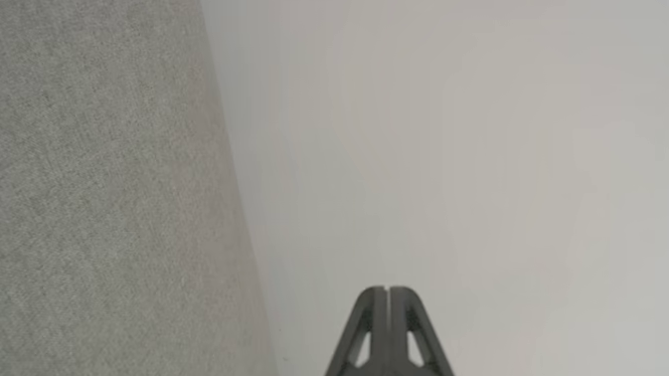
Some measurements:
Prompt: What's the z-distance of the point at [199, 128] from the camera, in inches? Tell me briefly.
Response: Measured from the camera, the point at [199, 128] is 14 in away.

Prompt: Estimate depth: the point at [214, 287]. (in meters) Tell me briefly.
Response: The depth of the point at [214, 287] is 0.36 m.

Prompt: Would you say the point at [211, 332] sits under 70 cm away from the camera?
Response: Yes.

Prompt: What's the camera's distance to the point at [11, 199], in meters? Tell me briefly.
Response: The estimated depth of the point at [11, 199] from the camera is 0.19 m.

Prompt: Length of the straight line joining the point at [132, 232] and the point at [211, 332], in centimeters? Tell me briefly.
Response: Going straight from the point at [132, 232] to the point at [211, 332] covers 12 cm.

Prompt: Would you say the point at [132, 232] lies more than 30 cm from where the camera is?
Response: No.

